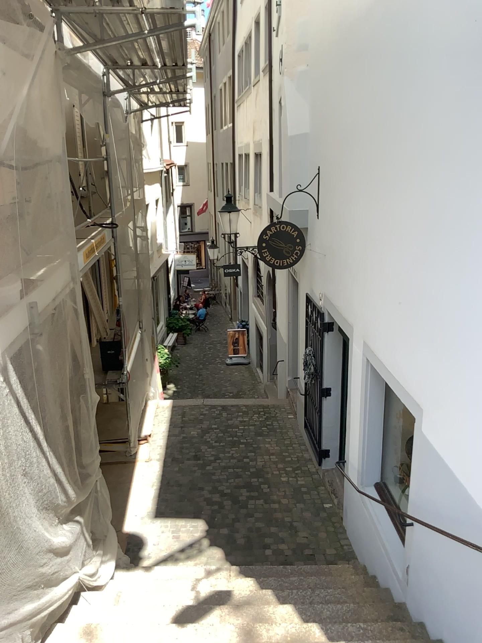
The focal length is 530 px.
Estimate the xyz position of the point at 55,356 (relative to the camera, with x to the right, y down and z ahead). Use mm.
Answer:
(-1215, 241, 3475)

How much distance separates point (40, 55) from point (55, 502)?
253 cm

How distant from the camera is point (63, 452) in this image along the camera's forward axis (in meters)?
3.44

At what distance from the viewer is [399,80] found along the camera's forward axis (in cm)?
345

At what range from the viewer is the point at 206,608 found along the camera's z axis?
149 inches

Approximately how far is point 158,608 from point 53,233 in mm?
2684

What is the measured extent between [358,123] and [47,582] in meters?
4.00

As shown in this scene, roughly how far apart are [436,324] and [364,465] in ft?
7.46

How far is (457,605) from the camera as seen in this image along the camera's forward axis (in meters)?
2.89

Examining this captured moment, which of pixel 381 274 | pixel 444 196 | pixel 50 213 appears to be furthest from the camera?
pixel 381 274

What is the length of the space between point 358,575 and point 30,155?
164 inches

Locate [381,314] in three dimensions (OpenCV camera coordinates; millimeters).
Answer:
(1053, -42, 4031)

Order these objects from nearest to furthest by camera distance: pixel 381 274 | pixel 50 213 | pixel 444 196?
pixel 444 196, pixel 50 213, pixel 381 274

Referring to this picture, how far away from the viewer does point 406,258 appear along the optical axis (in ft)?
11.4

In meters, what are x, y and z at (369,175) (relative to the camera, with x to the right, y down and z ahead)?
(1.00, -1.13, 4.19)

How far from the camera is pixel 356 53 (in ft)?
14.3

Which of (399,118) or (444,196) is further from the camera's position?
(399,118)

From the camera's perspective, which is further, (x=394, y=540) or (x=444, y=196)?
(x=394, y=540)

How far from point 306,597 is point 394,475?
119 cm

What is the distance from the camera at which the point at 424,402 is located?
10.7ft

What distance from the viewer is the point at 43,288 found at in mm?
3240

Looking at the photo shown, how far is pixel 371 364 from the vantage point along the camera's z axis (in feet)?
14.8
